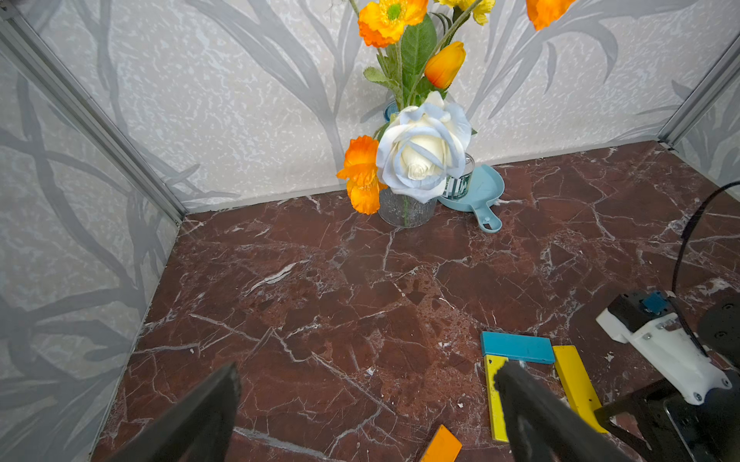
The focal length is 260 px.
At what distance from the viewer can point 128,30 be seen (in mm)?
374

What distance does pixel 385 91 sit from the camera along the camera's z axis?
1.615 feet

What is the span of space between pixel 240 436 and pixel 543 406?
0.397 meters

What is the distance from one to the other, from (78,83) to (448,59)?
1.836 feet

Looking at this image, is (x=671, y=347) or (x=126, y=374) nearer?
(x=671, y=347)

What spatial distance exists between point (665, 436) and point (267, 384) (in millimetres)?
432

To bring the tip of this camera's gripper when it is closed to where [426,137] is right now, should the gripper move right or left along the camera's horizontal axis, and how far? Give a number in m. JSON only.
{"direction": "right", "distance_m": 0.044}

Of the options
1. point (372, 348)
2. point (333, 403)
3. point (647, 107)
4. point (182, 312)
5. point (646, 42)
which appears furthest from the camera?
point (647, 107)

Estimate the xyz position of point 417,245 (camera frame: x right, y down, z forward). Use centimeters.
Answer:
(9.2, 2.8, 48.8)

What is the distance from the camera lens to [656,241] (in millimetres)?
456

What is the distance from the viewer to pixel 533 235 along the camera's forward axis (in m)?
0.483

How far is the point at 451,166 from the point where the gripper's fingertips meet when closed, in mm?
164

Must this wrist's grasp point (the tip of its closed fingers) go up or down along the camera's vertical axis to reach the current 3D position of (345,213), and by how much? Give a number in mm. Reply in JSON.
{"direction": "up", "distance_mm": 81}

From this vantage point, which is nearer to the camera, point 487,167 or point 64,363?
point 64,363

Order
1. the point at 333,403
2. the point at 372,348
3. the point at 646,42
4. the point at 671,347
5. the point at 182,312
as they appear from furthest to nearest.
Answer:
the point at 646,42 > the point at 182,312 > the point at 372,348 > the point at 333,403 > the point at 671,347

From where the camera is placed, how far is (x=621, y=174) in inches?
21.86

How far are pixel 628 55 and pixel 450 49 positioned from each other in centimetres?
51.6

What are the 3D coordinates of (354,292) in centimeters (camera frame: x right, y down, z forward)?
(-2.4, 10.0, 44.1)

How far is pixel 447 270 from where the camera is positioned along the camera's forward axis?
453 mm

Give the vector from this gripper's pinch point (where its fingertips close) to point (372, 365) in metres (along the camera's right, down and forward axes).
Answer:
(0.006, 0.133, 0.277)

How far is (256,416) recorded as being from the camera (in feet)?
1.134

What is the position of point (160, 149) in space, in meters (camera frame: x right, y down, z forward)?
(-0.405, -0.146, 0.505)

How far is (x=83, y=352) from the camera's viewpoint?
1.276ft

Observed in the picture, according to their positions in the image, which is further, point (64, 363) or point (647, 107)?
point (647, 107)

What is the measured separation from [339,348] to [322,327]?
4.2cm

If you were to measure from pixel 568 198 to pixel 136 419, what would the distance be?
80.6cm

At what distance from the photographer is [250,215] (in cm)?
56.5
